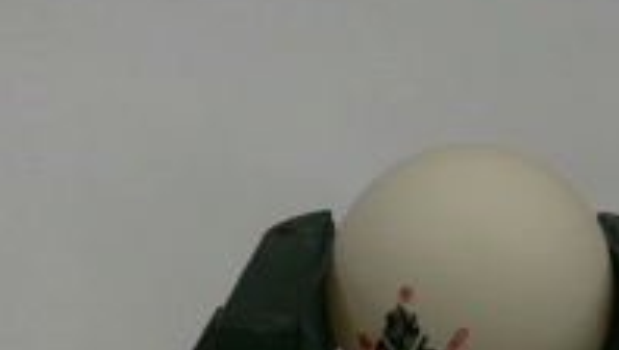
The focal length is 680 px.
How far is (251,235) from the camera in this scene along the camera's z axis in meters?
0.23

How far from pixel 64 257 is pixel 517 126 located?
0.560ft

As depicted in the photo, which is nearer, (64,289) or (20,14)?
(64,289)

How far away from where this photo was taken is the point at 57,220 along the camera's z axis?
228 millimetres

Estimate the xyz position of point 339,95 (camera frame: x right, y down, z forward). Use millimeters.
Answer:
(13, -31, 270)

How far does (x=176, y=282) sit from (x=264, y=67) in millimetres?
101

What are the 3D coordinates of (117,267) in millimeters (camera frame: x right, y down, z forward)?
(-58, 29, 218)

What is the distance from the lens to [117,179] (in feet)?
0.78

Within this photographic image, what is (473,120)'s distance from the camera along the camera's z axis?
0.875 feet

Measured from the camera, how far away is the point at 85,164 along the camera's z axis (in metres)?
0.24

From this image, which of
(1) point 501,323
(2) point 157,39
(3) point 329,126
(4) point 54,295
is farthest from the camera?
(2) point 157,39

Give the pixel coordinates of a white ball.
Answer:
[467, 285]

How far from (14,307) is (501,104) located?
0.619 ft

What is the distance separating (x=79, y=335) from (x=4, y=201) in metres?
0.06

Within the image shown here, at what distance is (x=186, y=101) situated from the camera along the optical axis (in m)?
0.26

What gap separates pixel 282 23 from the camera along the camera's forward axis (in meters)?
0.29

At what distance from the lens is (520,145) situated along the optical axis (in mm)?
260

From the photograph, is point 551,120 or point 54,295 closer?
point 54,295
